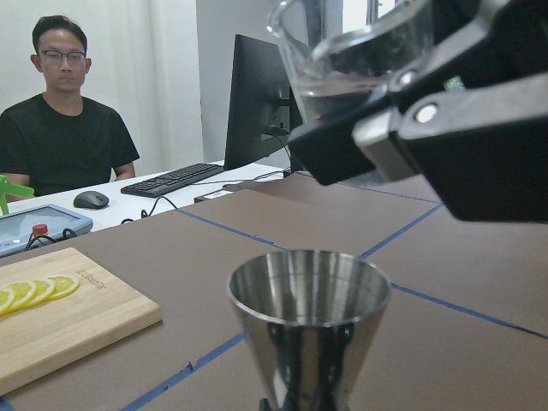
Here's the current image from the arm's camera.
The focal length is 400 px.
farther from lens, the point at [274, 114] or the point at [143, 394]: The point at [274, 114]
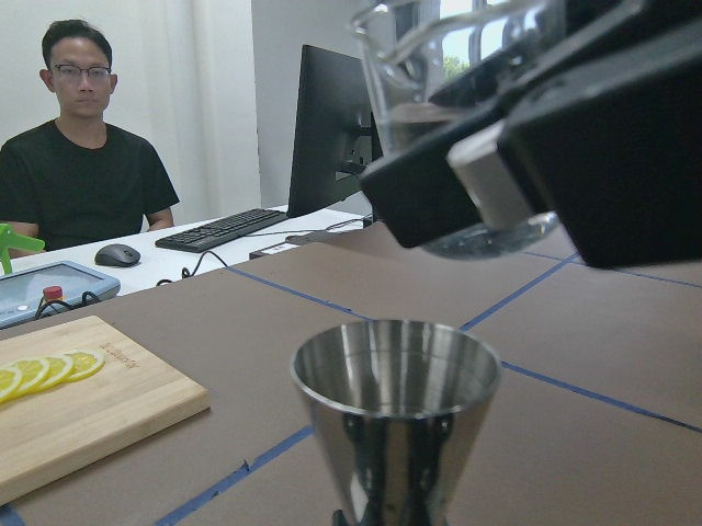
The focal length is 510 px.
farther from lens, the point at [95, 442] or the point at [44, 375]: The point at [44, 375]
